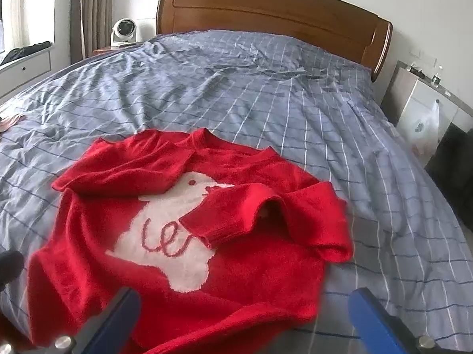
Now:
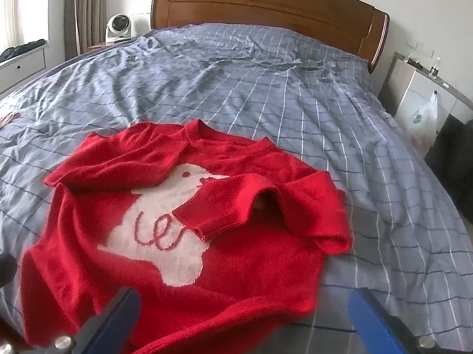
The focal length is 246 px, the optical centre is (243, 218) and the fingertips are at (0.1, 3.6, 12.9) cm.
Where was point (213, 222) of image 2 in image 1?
[219, 229]
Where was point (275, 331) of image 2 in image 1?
[278, 336]
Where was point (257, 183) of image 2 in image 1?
[261, 193]
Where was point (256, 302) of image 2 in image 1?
[260, 307]
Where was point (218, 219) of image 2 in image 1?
[224, 227]
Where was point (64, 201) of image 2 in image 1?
[72, 206]
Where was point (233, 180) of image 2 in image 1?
[239, 189]
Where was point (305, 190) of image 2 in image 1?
[308, 199]
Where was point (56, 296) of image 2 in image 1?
[64, 299]
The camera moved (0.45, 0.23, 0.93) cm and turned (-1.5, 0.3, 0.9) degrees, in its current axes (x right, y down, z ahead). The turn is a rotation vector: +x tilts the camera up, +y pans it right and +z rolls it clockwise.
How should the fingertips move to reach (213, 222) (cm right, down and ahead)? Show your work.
In image 1: (219, 229)
Lens distortion: small
Without the rotation = (219, 229) rotated by (1.5, -0.3, -0.9) degrees = (218, 223)
Disparity in x = 218 − 213 = 5 px, too small to triangulate
Depth by eye ≈ 28.5 cm
Right of the camera = (x − centre x) × depth ÷ focal length = (213 − 243) × 28.5 ÷ 246 = -3.5 cm
Down from the camera = (y − centre y) × depth ÷ focal length = (222 − 218) × 28.5 ÷ 246 = 0.5 cm
Offset = (right, down, depth) − fingertips = (-3.5, 0.5, 28.5) − (0.1, 3.6, 12.9) = (-3.6, -3.1, 15.6) cm
Would the fingertips close on that exact spot? no
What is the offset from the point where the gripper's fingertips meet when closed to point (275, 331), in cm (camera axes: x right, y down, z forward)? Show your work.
In image 1: (278, 336)
Lens distortion: too large to triangulate
Depth by eye ≈ 22.9 cm
Right of the camera ≈ 3.2 cm
Down from the camera ≈ 11.4 cm
Offset = (right, down, depth) − fingertips = (3.2, 11.4, 22.9) − (0.1, 3.6, 12.9) = (3.1, 7.8, 10.0) cm
Would the fingertips close on that exact spot? no
